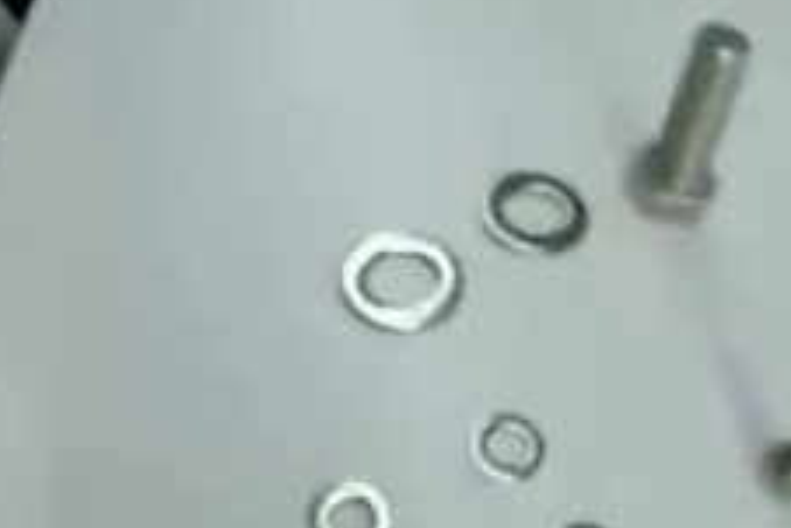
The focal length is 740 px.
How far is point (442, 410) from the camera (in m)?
0.187
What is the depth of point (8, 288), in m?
0.208
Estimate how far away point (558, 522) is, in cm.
16.7
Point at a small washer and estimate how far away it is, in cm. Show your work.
Pixel: (390, 250)
Opposite edges: (348, 256), (451, 307)
Span in the image = sqrt((451 - 348)^2 + (307 - 256)^2) = 115 px
Real span ≈ 3.4 cm
Distance from the camera = focal length * real span / span in the image = 740 * 3.4 / 115 = 21.9 cm
